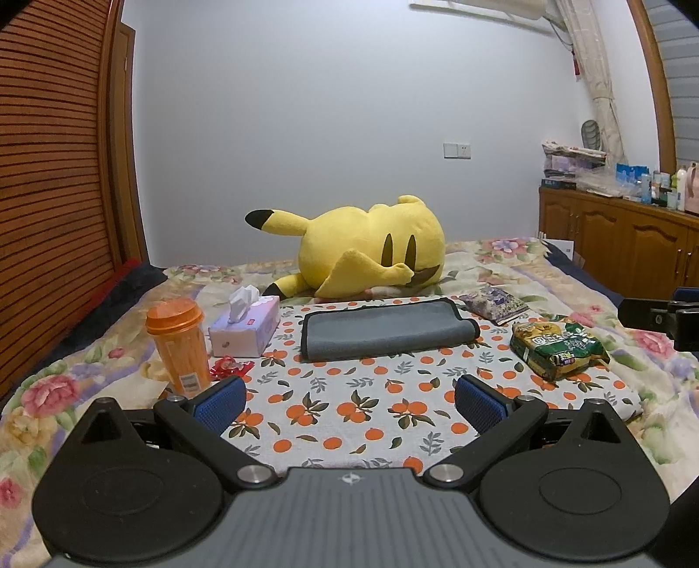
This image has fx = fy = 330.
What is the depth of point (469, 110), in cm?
162.0
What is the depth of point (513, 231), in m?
1.901
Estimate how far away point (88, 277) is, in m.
0.685
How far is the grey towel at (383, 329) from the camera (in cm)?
55.9
